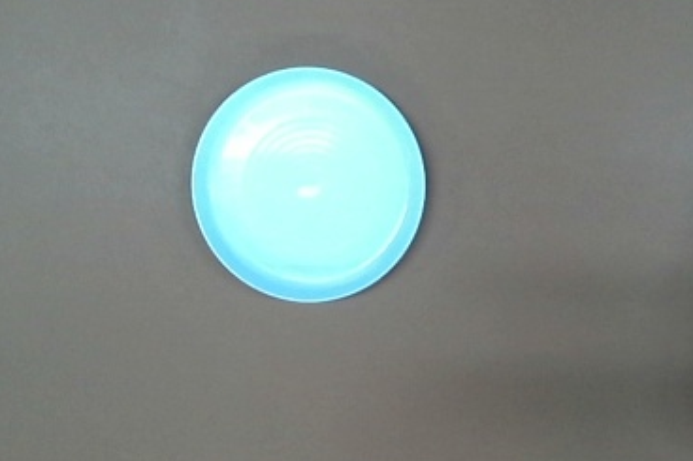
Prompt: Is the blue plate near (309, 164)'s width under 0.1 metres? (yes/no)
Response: No.

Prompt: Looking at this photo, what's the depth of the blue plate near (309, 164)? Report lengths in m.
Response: 0.589 metres.

